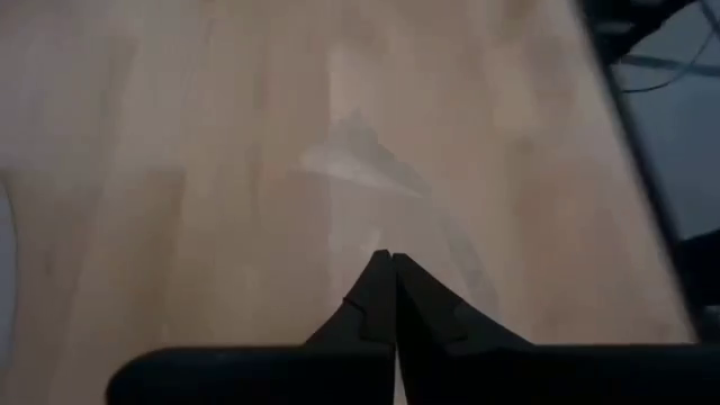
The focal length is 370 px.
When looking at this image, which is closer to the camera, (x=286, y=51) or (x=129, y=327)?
(x=129, y=327)

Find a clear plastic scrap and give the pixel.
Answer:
(366, 163)

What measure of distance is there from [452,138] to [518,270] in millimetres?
100

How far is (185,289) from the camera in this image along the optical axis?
7.50 inches

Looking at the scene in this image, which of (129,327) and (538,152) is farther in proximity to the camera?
(538,152)

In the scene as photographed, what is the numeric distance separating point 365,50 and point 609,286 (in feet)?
0.788

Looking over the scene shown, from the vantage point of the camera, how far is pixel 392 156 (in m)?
0.246

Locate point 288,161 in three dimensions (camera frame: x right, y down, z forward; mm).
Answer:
(-46, -28, 230)

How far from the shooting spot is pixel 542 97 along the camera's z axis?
29.6 centimetres

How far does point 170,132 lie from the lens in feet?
0.730

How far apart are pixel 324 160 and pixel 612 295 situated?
20.9cm

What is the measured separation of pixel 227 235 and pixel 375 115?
12.8 centimetres

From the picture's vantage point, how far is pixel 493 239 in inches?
9.33

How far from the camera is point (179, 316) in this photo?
18.5 cm

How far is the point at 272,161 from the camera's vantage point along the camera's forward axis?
22.8 cm

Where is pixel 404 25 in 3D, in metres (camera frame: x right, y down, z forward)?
(0.034, -0.148, 0.296)

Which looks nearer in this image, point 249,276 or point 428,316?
point 428,316

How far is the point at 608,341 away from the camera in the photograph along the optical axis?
22.5 centimetres
